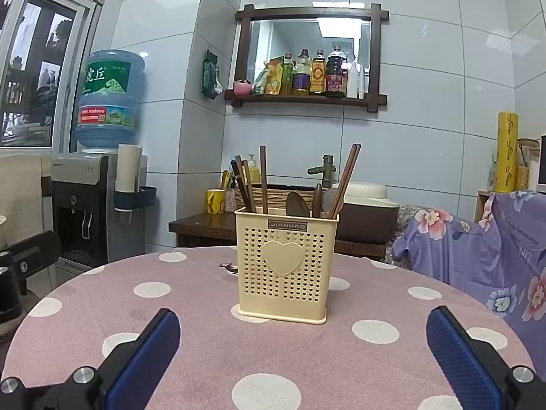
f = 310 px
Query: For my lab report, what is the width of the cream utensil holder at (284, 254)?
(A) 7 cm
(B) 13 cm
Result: B
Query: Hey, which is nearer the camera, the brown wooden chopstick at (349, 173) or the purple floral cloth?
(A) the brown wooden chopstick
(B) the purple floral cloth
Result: A
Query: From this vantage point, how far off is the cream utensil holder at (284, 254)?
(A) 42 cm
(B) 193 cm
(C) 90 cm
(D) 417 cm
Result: A
